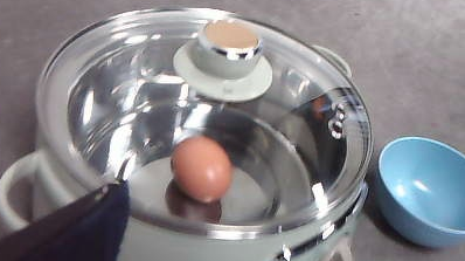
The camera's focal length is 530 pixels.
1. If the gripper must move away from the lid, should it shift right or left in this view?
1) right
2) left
1
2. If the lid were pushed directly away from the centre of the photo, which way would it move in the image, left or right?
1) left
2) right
1
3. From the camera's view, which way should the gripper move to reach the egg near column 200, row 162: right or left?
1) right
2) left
2
